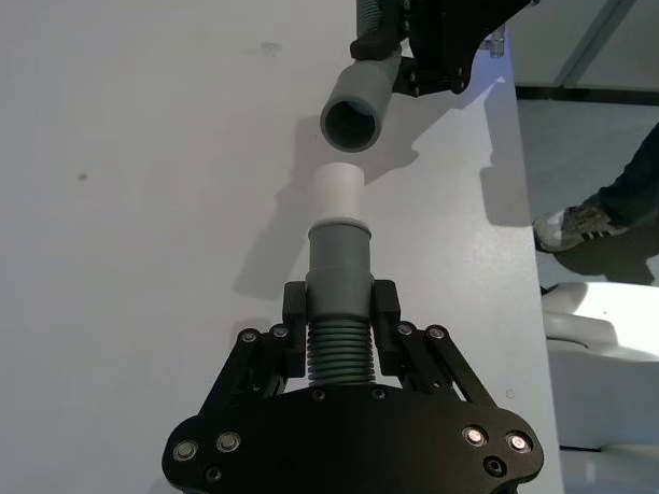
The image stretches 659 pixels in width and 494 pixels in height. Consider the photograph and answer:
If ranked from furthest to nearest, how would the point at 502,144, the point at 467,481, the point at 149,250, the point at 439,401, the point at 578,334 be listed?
the point at 578,334
the point at 502,144
the point at 149,250
the point at 439,401
the point at 467,481

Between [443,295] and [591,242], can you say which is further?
[591,242]

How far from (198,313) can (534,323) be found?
0.726 ft

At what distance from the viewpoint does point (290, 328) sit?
156 millimetres

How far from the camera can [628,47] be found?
3.864 ft

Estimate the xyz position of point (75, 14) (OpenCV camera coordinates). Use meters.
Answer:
(-0.235, -0.215, 0.385)

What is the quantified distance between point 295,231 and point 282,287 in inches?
1.79

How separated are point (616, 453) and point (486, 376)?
547 mm

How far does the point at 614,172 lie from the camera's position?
1.30m

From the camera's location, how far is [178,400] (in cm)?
24.3

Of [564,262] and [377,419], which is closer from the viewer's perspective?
[377,419]

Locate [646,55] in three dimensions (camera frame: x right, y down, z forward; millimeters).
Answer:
(898, -543, 1202)

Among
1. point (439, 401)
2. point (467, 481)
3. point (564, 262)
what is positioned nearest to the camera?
point (467, 481)

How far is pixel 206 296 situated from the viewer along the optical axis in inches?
10.85

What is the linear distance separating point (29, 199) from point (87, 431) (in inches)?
6.53

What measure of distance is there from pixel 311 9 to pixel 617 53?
3.905ft

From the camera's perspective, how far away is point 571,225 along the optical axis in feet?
3.75

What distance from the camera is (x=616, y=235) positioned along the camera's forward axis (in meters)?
1.24

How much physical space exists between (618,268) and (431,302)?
46.43 inches

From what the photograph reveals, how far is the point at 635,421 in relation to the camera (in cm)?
64.6

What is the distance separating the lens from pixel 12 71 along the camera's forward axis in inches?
13.46

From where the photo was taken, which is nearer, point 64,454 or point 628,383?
point 64,454

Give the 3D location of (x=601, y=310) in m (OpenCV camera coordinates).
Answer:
(0.508, 0.119, 0.791)
